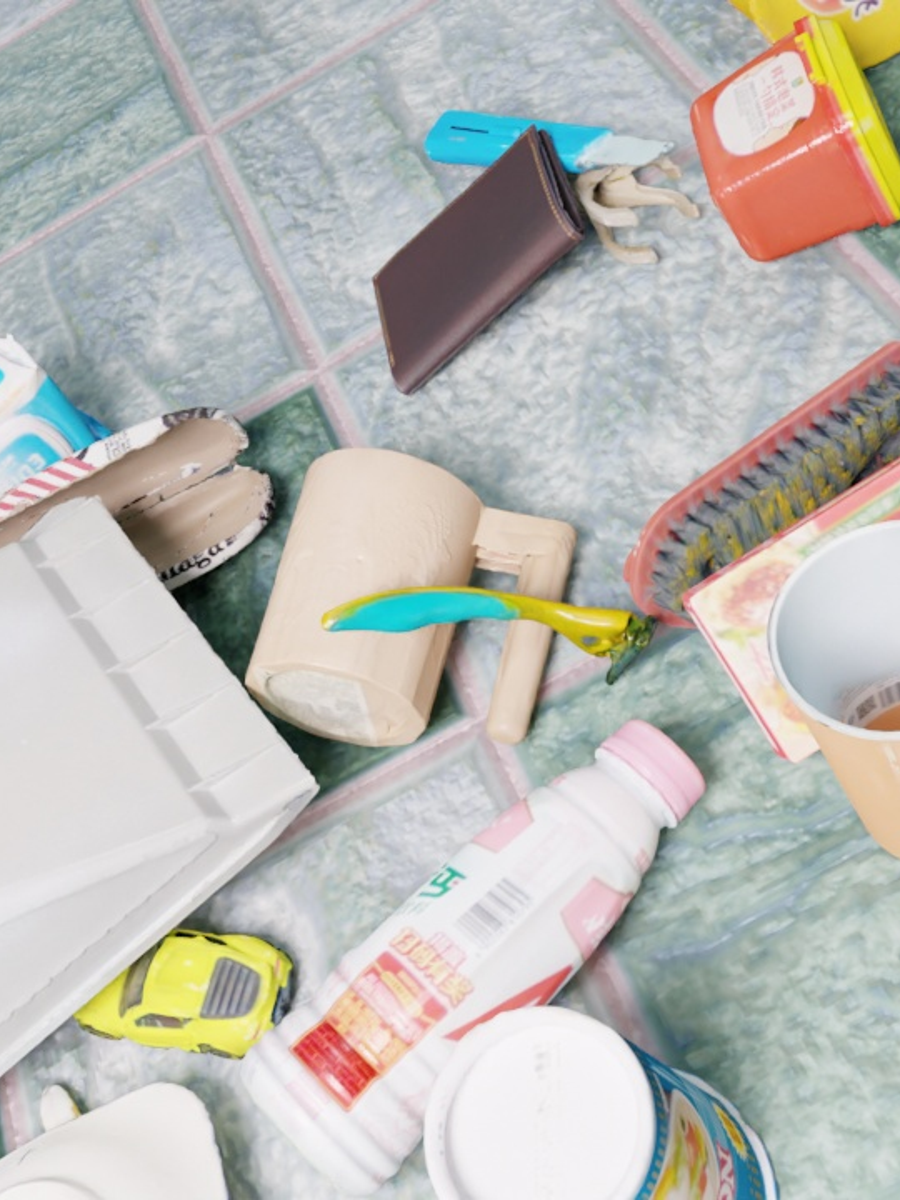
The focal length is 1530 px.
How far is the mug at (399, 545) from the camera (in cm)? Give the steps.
Edge pixels: (441, 467), (357, 746)
Real size across the view ≈ 12.5 cm
Apparent size = √((441 - 357)² + (746 - 467)²) = 291 px
Depth = focal length · real size / apparent size = 1530 · 12.5 / 291 = 65.7 cm
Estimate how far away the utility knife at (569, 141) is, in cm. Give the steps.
Edge pixels: (427, 133), (662, 157)
Real size across the view ≈ 12.2 cm
Apparent size = √((662 - 427)² + (157 - 133)²) = 236 px
Depth = focal length · real size / apparent size = 1530 · 12.2 / 236 = 79.1 cm
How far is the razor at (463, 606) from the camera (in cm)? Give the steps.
Edge pixels: (347, 602), (637, 655)
Real size across the view ≈ 11.8 cm
Apparent size = √((637 - 347)² + (655 - 602)²) = 295 px
Depth = focal length · real size / apparent size = 1530 · 11.8 / 295 = 61.2 cm
